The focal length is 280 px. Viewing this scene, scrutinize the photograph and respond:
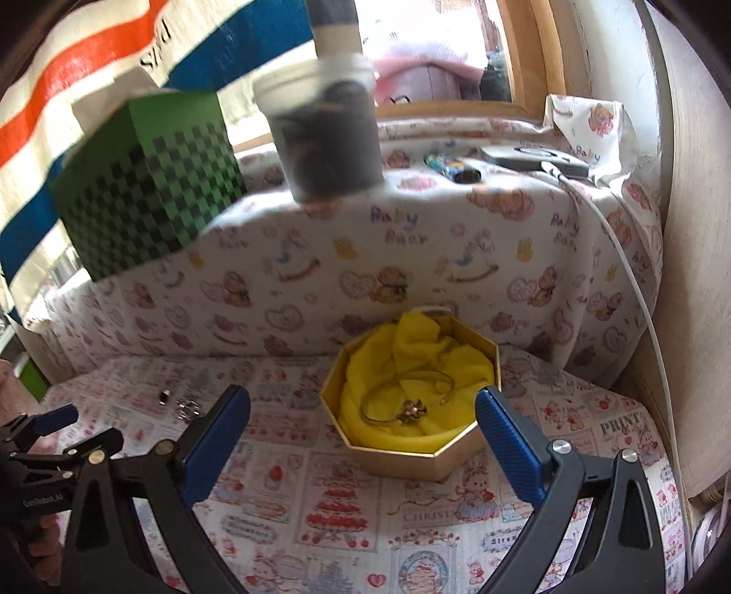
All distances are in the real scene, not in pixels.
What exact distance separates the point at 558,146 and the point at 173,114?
0.366m

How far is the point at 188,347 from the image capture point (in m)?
0.287

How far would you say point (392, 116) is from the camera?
0.255 metres

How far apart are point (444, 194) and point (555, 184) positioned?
9.0 cm

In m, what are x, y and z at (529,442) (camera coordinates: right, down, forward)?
(0.050, 0.041, 0.066)

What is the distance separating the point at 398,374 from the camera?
215mm

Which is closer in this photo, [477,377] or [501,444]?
[501,444]

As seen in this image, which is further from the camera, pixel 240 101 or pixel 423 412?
pixel 240 101

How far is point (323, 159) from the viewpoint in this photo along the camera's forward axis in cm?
17.3

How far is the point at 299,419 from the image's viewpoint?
0.697 ft

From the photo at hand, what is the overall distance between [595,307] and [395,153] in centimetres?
24.6

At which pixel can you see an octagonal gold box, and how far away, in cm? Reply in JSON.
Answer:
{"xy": [411, 450], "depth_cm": 14.3}

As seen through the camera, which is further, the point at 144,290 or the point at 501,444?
the point at 144,290

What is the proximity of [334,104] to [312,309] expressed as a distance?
161mm

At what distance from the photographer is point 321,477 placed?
6.61 inches

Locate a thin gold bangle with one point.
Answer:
(402, 393)

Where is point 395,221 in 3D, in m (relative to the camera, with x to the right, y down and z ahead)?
(0.020, -0.056, 0.174)

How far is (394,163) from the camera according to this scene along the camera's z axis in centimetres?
24.3

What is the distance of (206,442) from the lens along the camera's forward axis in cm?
6.9
